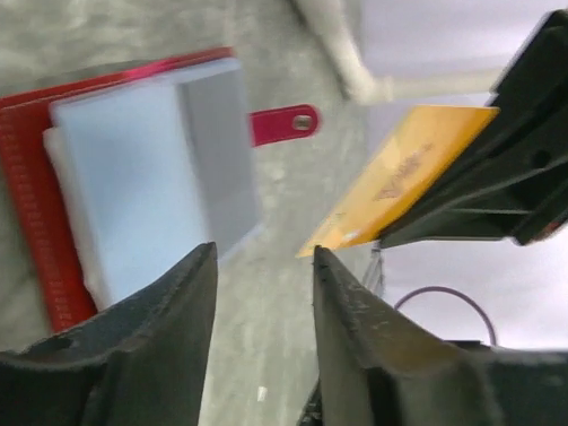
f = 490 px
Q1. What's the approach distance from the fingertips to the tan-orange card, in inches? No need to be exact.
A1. about 2 in

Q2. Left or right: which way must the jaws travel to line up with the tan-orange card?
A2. right

